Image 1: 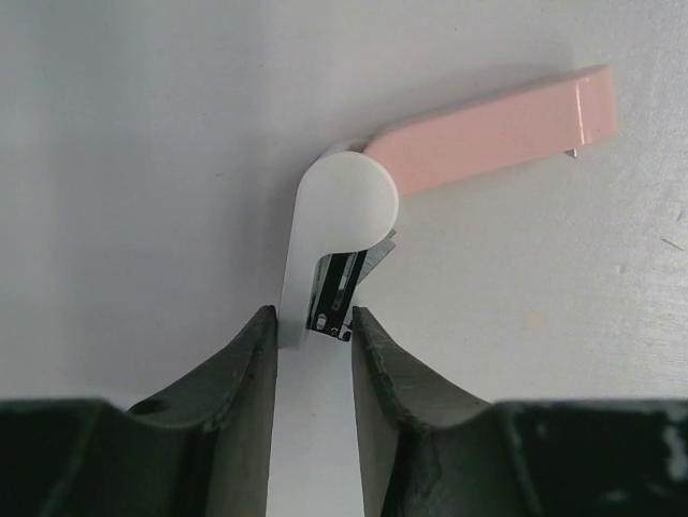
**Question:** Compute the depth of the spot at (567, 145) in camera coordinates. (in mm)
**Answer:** About 108 mm

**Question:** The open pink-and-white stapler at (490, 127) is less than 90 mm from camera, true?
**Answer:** No

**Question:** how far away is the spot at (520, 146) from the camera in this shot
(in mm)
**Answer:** About 109 mm

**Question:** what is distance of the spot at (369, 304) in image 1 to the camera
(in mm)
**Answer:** About 155 mm

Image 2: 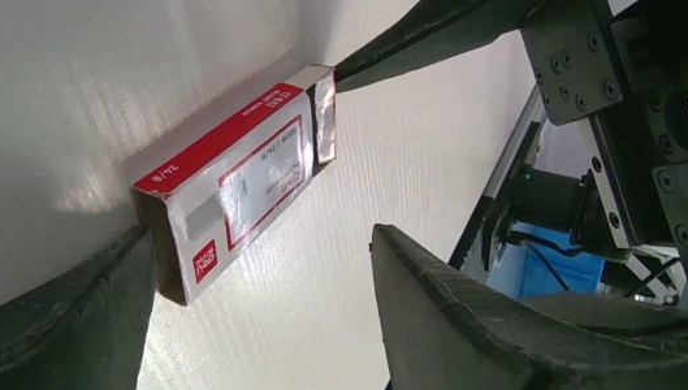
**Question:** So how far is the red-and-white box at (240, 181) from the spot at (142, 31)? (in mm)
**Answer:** About 50 mm

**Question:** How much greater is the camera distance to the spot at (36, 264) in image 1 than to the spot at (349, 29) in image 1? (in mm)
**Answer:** About 51 mm

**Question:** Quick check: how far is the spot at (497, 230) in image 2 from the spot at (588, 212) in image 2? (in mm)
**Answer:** About 89 mm

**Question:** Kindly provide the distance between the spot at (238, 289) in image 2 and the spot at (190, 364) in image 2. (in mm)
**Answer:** About 30 mm

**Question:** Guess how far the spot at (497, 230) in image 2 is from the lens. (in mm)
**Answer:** About 620 mm

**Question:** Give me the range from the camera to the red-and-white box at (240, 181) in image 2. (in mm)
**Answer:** About 159 mm

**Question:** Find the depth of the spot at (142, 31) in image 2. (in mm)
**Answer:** About 128 mm

